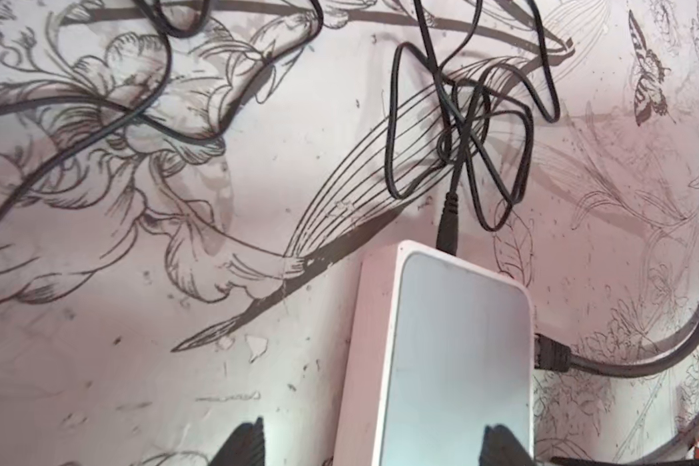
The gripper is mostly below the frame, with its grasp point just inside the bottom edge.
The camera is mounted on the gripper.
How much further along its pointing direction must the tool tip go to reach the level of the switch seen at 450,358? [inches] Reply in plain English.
Only counting the approach direction, the switch seen at 450,358 is forward of the fingertip plane by 2.0 inches.
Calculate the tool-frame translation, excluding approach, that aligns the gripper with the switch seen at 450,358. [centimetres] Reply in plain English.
To center the switch seen at 450,358 on the tool axis, the gripper moves 2.8 centimetres right and 2.7 centimetres down.
